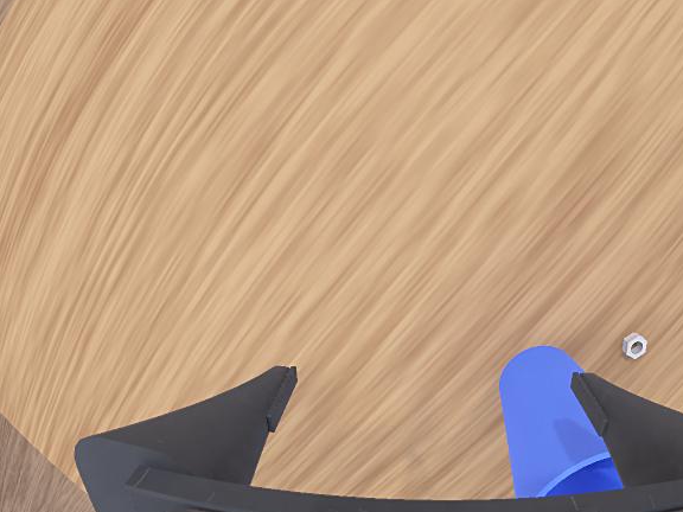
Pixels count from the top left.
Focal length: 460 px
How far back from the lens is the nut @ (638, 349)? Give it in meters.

About 0.224 m.

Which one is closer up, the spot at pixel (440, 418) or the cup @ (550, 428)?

The cup @ (550, 428).

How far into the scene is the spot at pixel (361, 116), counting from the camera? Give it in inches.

About 8.7 in.

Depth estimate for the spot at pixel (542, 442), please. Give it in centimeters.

About 15.6 cm.

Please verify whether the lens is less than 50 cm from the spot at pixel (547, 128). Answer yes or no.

Yes.

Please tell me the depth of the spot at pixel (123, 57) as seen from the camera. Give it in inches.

About 9.1 in.

